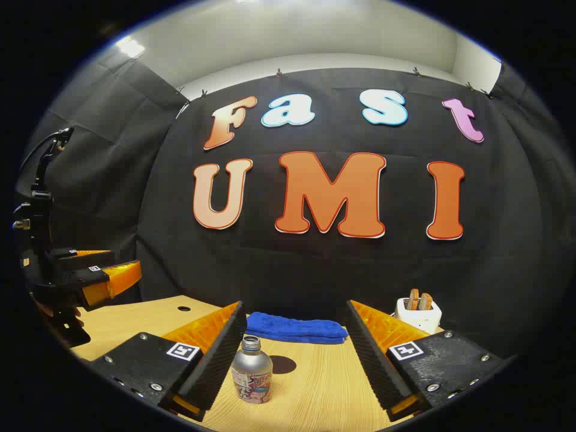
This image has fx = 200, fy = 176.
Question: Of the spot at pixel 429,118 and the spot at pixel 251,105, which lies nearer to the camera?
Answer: the spot at pixel 429,118

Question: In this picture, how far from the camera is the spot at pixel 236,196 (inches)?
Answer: 27.3 inches

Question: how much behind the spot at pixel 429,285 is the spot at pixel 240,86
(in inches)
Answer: 17.2 inches

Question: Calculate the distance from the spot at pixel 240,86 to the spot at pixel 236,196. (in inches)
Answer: 32.8 inches

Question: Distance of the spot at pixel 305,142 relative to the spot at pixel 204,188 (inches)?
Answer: 18.0 inches

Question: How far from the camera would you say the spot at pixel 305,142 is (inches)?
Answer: 25.6 inches

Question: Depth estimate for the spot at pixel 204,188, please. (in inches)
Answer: 29.7 inches

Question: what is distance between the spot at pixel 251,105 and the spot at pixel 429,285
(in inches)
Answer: 44.1 inches

